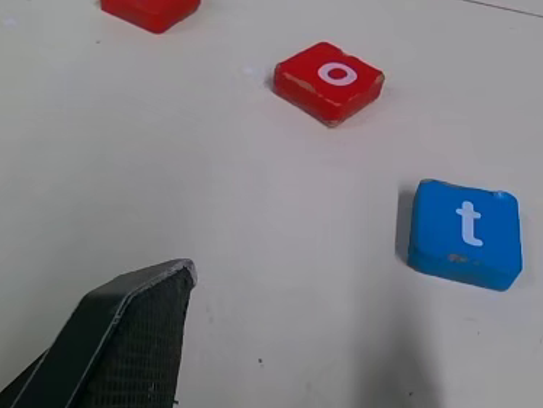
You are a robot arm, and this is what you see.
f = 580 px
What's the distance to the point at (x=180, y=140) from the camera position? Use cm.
around 19.0 cm
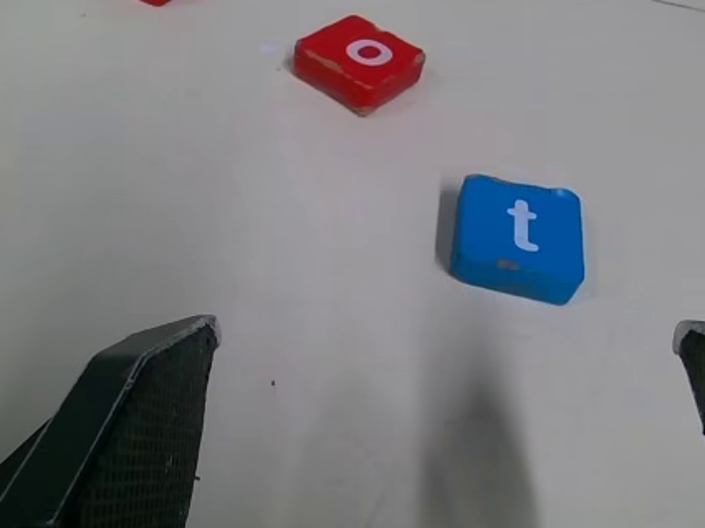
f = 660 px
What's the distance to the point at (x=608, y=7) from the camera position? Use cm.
around 26.6 cm
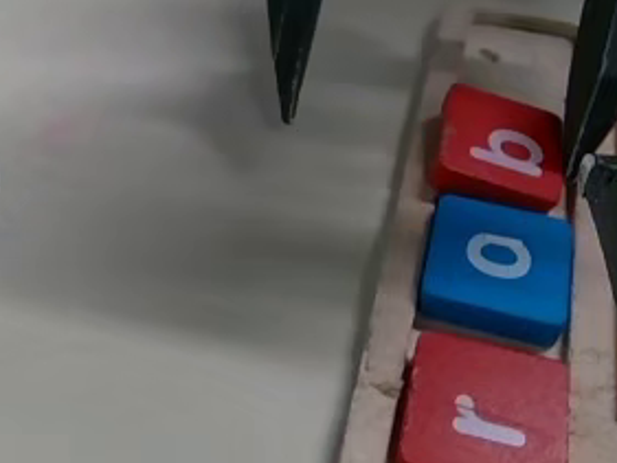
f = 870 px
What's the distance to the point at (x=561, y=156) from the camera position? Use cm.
around 22.6 cm
